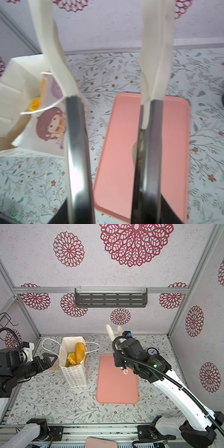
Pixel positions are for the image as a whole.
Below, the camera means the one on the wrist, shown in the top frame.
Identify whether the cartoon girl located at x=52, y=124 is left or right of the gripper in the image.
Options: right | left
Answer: left
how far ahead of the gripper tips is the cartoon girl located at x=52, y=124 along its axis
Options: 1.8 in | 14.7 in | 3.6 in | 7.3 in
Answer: 7.3 in
